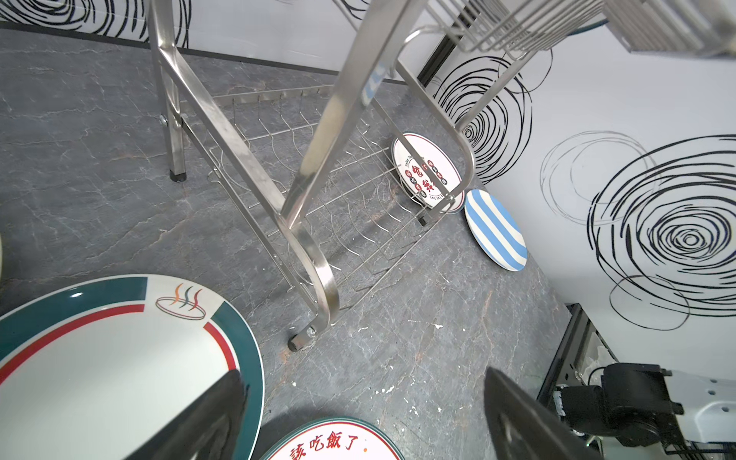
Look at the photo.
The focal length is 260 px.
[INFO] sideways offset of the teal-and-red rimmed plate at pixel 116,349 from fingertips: 8.0 inches left.
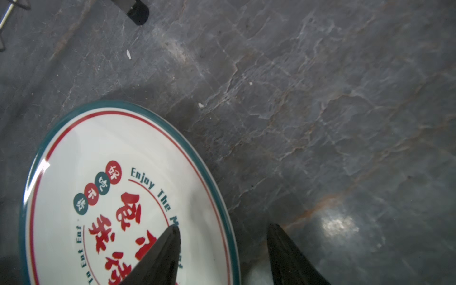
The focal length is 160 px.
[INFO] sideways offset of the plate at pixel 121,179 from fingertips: 3.2 inches left.
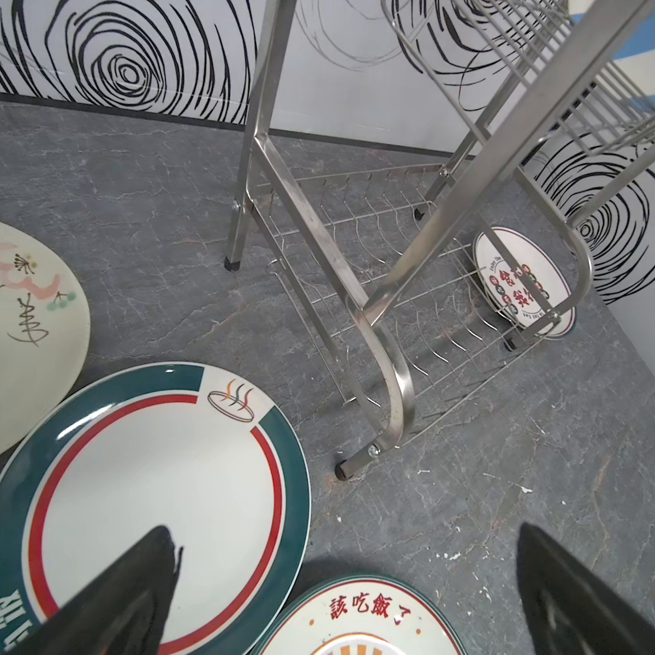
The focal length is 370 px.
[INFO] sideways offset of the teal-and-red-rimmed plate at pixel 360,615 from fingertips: 0.5 inches right.
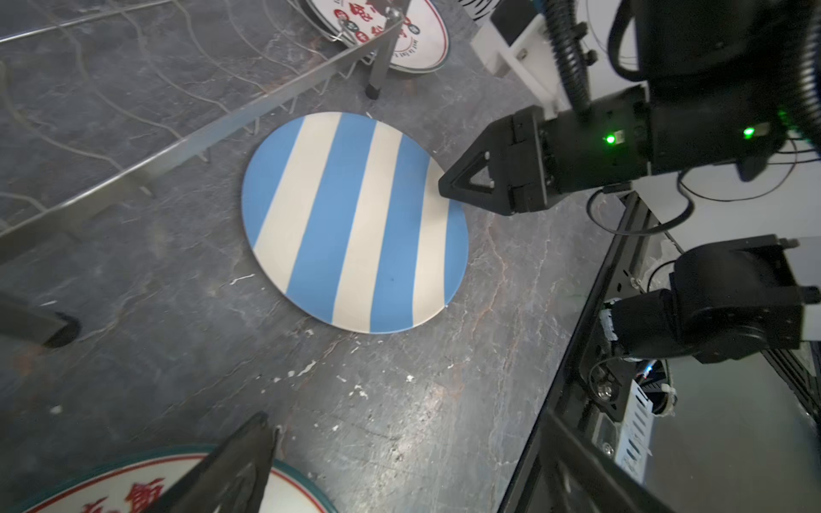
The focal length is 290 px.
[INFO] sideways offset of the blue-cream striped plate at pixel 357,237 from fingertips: 1.6 inches left.
